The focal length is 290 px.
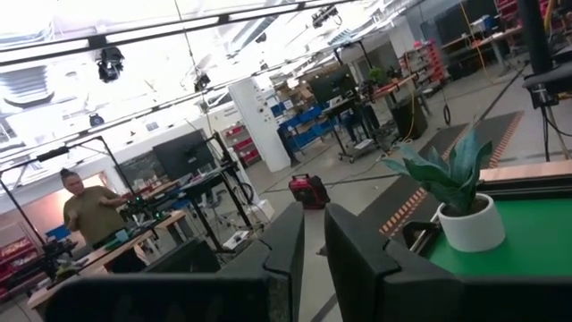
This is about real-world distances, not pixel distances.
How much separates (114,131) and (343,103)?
3.712 meters

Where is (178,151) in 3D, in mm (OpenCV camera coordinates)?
(-1245, -137, 3263)

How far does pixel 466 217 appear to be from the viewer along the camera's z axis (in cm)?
53.4

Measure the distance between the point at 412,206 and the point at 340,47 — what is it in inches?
149.13

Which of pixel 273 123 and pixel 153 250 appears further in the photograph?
pixel 273 123

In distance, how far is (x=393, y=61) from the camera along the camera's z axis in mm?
5290

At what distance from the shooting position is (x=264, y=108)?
17.925ft

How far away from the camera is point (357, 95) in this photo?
4.693 metres

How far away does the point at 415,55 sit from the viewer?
5171mm

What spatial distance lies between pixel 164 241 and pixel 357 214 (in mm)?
1994

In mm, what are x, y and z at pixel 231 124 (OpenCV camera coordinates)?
(-1092, -740, 5502)

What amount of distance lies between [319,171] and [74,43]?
3.757 m

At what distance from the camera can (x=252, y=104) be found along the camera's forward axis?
538.9 cm

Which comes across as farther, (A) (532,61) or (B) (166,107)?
(B) (166,107)

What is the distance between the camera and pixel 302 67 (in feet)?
18.197

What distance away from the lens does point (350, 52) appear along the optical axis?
211.24 inches

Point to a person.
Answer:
[90,210]

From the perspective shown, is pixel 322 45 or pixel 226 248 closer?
pixel 226 248
